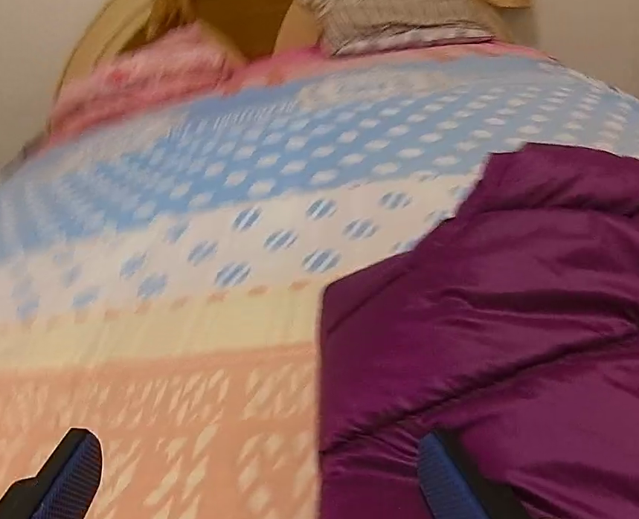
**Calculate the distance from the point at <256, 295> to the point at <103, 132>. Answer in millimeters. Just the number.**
961

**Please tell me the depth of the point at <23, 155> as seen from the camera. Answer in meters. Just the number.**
1.695

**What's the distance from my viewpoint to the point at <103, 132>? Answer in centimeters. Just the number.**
107.5

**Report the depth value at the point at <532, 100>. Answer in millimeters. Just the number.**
673

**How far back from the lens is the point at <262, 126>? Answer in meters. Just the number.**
0.757

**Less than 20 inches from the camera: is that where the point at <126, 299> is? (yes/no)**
yes

